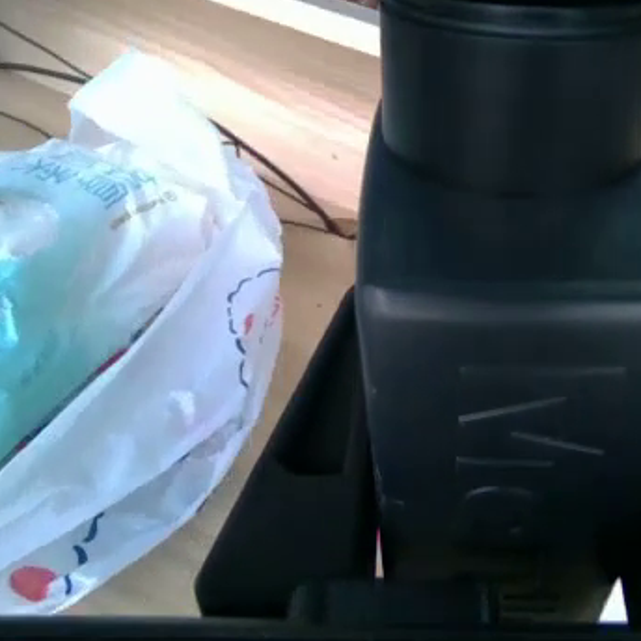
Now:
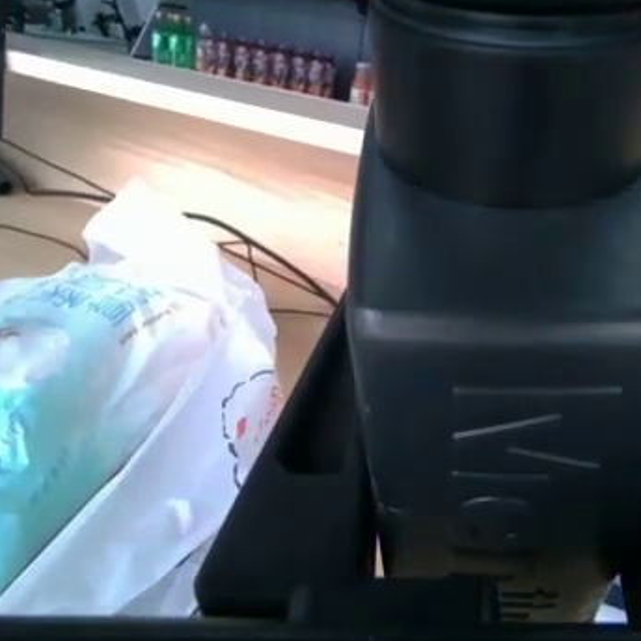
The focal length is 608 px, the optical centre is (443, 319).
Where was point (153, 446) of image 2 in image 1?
[157, 334]
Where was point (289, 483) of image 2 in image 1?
on the gripper
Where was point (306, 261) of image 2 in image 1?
[298, 172]
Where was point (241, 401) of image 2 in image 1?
[247, 297]
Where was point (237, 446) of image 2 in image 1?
[244, 342]
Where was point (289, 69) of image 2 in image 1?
out of view
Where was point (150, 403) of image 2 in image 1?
[145, 293]
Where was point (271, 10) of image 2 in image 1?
out of view
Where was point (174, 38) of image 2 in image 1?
out of view
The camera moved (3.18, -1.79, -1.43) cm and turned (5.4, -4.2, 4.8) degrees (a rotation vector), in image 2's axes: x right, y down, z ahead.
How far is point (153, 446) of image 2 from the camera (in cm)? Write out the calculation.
Match in image 1: (157, 334)
Lens distortion: small
Corrected for the turn = (157, 334) rotated by (-5.4, 4.2, -4.8) degrees = (212, 412)
Shift in x = 212 - 153 = 59 px
Pixels from centre = 212 - 443 = -231 px
Depth = (focal length × move right - pixels from centre × move ahead) / shift = (608 × 3.18 - (-231) × (-1.43)) / 59 = (1933.44 - 330.33) / 59 = 1603.11 / 59 = 27.2 cm
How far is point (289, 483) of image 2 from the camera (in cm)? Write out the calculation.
Match in image 1: it moves with the camera, so can't triangulate
Depth ≈ 7.7 cm
